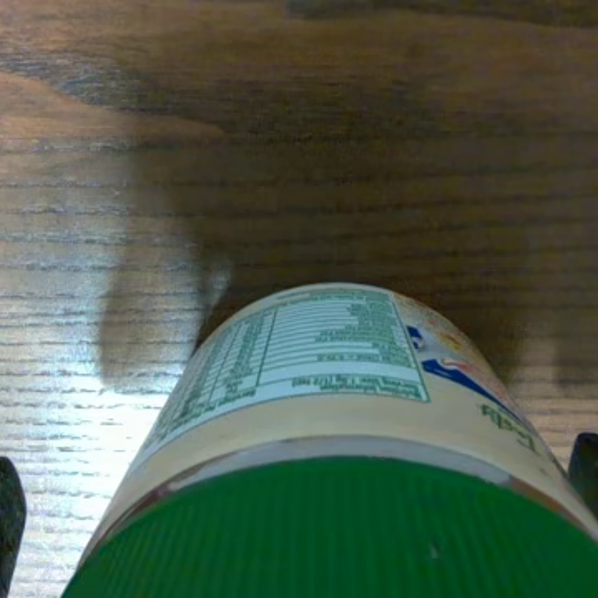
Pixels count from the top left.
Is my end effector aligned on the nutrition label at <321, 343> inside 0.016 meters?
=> No
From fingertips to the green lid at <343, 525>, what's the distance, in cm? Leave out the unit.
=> 4.6
